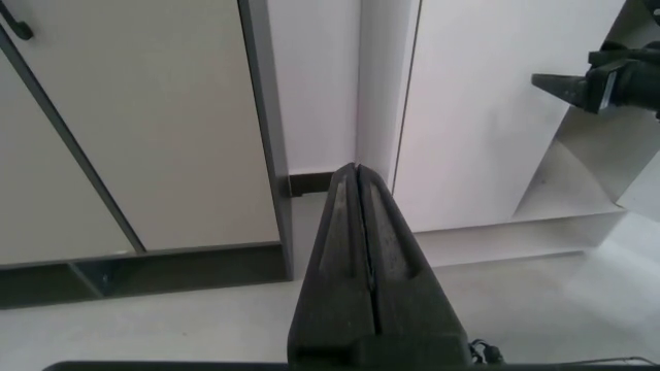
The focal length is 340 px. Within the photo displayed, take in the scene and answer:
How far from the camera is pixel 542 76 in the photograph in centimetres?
39.9

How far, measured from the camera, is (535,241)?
2.305ft

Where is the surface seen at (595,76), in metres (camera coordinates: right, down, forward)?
(0.268, -0.116, 0.334)

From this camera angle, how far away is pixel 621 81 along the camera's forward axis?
32.7 cm

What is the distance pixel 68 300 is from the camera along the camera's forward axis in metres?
0.633

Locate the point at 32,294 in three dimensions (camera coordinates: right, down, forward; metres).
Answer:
(-0.561, 0.194, 0.632)

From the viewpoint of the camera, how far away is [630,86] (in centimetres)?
32.2

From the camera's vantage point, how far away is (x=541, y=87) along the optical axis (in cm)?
40.4

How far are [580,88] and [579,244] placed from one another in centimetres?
49.3

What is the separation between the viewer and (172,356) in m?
0.575

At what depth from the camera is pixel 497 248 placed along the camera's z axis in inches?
27.29

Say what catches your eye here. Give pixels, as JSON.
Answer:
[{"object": "grey cabinet", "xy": [135, 123]}]

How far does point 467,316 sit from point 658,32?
568mm
